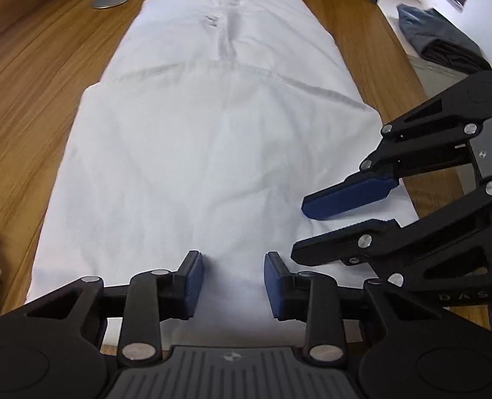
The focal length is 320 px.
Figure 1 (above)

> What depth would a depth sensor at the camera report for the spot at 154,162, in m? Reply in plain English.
Maybe 0.206 m.
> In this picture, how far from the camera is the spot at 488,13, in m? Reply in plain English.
Approximately 0.719 m.
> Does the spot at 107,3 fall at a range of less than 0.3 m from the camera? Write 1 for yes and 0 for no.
0
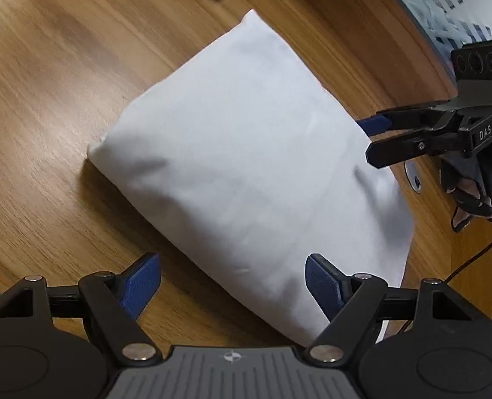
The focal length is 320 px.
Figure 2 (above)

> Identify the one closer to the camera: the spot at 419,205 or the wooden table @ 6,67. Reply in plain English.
It's the wooden table @ 6,67.
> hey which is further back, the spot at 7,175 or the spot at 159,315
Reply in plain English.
I think the spot at 159,315.
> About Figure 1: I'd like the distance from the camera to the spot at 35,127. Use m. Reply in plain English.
The camera is 0.270 m from the spot at 35,127.
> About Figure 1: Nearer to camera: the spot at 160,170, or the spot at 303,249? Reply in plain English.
That would be the spot at 303,249.
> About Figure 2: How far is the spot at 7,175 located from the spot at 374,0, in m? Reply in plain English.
Roughly 0.555 m.
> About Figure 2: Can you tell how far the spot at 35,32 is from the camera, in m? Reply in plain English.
Maybe 0.168 m.
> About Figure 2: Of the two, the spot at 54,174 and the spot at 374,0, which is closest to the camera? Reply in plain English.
Closer: the spot at 54,174
